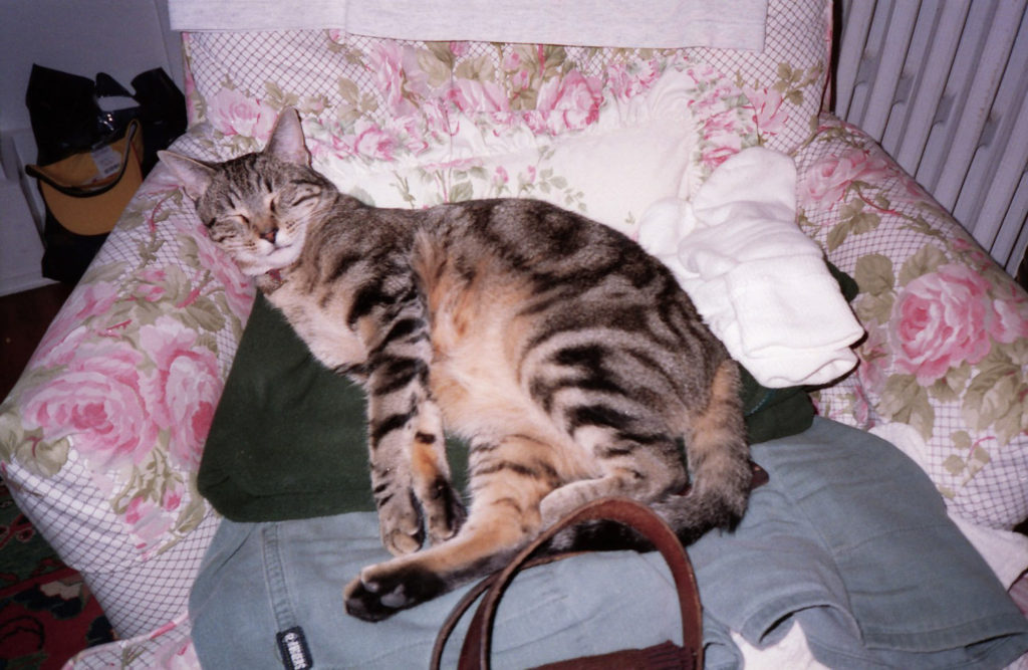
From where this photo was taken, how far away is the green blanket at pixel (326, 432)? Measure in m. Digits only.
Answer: 0.487
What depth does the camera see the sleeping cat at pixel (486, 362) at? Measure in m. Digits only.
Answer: 0.523
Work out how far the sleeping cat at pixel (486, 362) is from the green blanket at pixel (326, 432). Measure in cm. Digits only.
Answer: 12.3
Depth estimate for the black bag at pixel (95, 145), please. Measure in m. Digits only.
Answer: 0.886
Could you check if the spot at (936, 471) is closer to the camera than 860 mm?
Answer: Yep
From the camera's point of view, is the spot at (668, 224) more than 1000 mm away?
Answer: Nope
